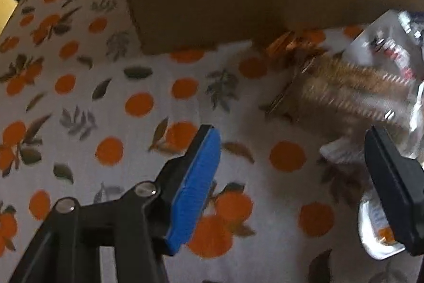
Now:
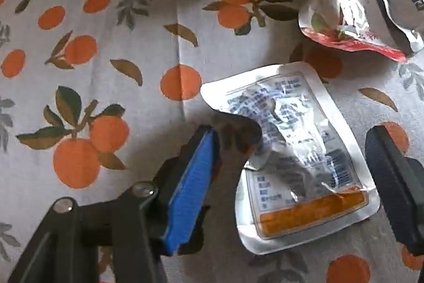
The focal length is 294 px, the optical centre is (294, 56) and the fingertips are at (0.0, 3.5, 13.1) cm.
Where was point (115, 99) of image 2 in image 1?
[232, 177]
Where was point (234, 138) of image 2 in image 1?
[341, 195]
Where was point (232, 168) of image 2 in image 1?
[343, 217]
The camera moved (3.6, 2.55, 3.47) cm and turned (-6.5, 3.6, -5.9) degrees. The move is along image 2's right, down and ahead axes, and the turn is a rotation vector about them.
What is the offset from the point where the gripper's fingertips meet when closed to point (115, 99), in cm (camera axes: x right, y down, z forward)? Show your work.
Same point in image 1: (232, 177)
Lens distortion: too large to triangulate
Depth ≈ 12.2 cm
Right of the camera ≈ -8.6 cm
Down from the camera ≈ 2.1 cm
From the fingertips = (right, down, depth) - fingertips = (-8.6, 2.1, 12.2) - (0.0, 3.5, 13.1) = (-8.6, -1.4, -0.9) cm
Is that point where the fingertips would close? no
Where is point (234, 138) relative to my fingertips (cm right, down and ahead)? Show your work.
Same point in image 1: (341, 195)
Lens distortion: large, but it has little effect on this depth
Corrected for the turn = (341, 195) rotated by (6.5, -3.6, 5.9) degrees = (308, 158)
Parallax in x = 308 - 234 = 74 px
Pixels from centre = 308 - 294 = 14 px
Depth = (focal length × move right - pixels from centre × move ahead) / parallax = (294 × 3.6 - 14 × 3.47) / 74 = (1058.4 - 48.58) / 74 = 1009.82 / 74 = 13.6 cm
Right of the camera ≈ -2.9 cm
Down from the camera ≈ 4.0 cm
From the fingertips = (right, down, depth) - fingertips = (-2.9, 4.0, 13.6) - (0.0, 3.5, 13.1) = (-2.9, 0.5, 0.5) cm
Is that point where the fingertips would close? maybe
